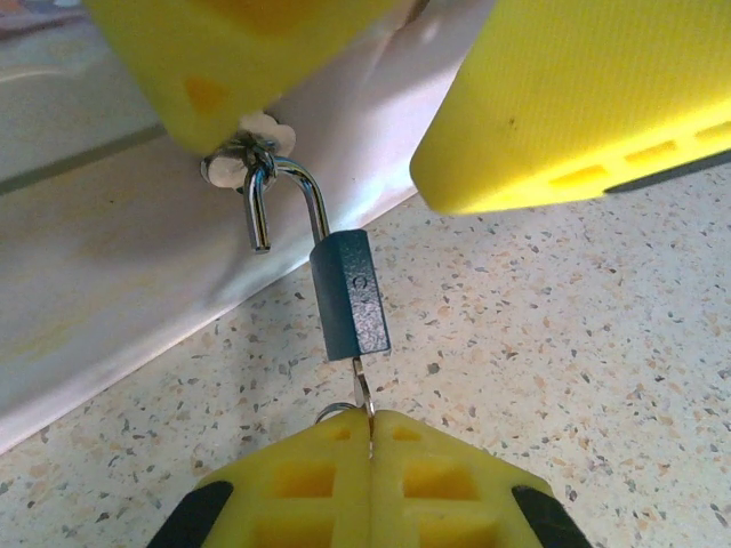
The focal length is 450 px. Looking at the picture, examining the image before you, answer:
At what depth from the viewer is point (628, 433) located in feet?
0.395

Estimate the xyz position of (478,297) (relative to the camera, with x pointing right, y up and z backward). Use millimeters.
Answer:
(37, -8, -147)

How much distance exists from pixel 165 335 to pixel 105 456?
34 millimetres

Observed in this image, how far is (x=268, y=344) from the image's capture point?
13.4 centimetres

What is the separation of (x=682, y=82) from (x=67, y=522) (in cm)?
14.5

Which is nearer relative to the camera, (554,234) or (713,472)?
(713,472)

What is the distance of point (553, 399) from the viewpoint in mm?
126

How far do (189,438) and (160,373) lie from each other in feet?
0.073

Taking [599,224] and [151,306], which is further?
[599,224]

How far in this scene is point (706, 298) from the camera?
0.150m

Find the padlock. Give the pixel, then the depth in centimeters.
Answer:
(352,295), 8.6 centimeters

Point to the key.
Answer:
(362, 394)

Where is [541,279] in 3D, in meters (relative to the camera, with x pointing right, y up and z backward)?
(0.061, -0.002, -0.153)

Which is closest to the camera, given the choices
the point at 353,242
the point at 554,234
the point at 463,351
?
the point at 353,242

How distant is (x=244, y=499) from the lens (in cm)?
6.1

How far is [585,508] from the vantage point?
0.109 m

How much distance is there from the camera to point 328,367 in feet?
0.427

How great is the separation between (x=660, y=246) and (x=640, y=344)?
0.048m

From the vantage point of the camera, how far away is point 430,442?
7.7cm
